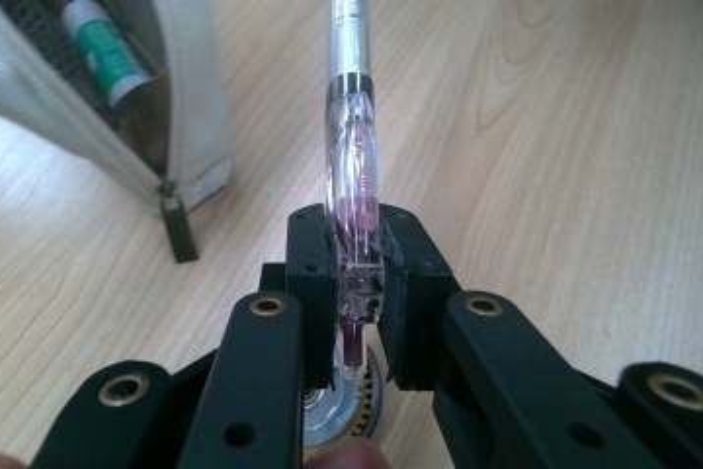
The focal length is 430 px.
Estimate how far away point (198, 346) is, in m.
0.155
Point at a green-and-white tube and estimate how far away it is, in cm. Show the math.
Pixel: (102, 51)
Opposite edges: (86, 58), (120, 35)
Span in the image = √((120 - 86)² + (58 - 35)²) = 41 px
Actual span ≈ 2.1 cm
Depth = focal length · actual span / span in the image = 430 · 2.1 / 41 = 22.0 cm
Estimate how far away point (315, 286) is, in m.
0.078
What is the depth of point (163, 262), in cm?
17.4
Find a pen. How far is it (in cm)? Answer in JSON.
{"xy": [352, 186], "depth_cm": 9.0}
